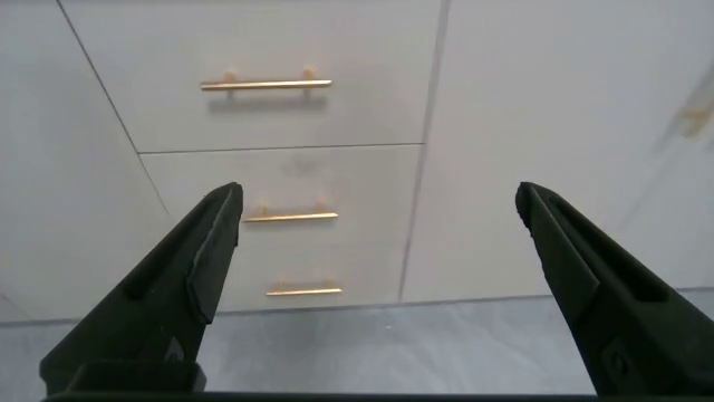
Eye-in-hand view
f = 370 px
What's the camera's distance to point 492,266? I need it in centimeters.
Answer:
Roughly 77.9 centimeters.
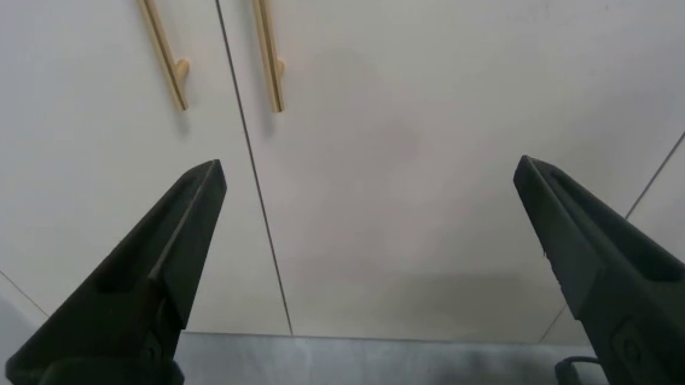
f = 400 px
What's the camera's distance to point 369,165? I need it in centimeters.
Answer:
Roughly 38.2 centimeters.
